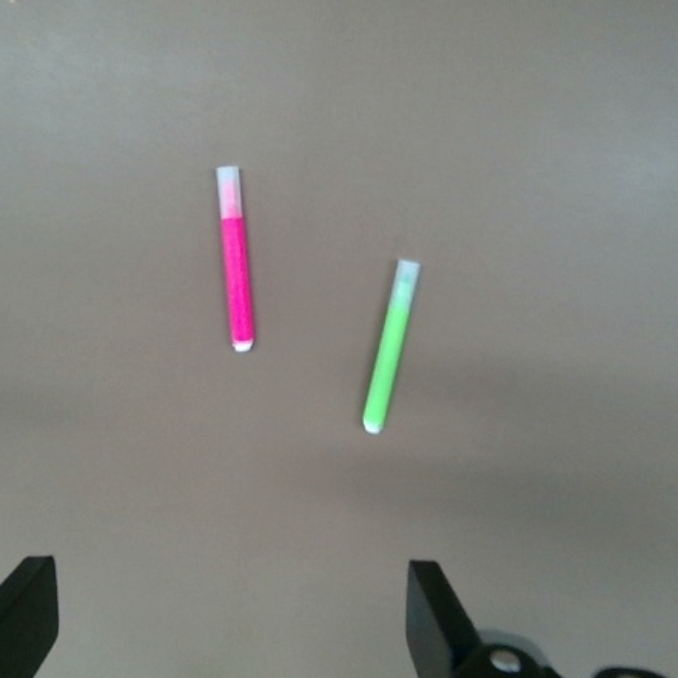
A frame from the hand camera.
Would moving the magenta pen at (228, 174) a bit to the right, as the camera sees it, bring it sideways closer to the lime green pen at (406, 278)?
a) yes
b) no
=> a
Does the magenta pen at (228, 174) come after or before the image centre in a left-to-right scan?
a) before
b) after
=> a
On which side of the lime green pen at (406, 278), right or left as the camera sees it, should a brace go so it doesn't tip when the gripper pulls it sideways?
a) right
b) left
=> b
